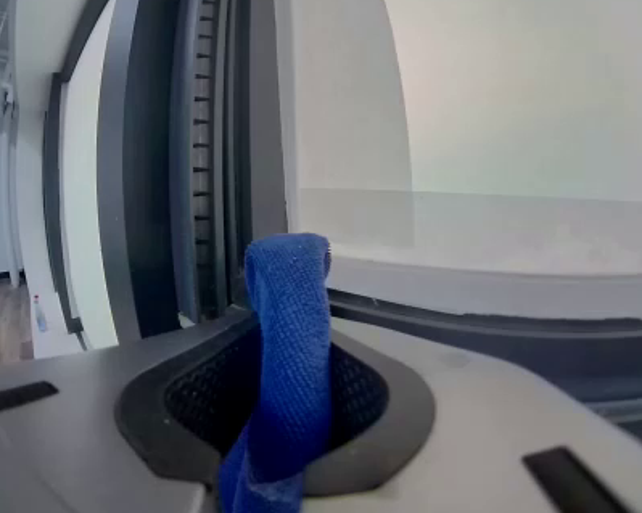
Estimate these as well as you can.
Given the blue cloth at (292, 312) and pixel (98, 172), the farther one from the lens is pixel (98, 172).
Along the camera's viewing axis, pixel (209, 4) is 0.091 meters out.
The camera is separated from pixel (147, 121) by 0.108 meters.
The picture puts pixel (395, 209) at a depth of 0.155 meters.
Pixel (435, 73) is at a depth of 0.117 meters.
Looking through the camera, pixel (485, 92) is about 0.110 meters away.
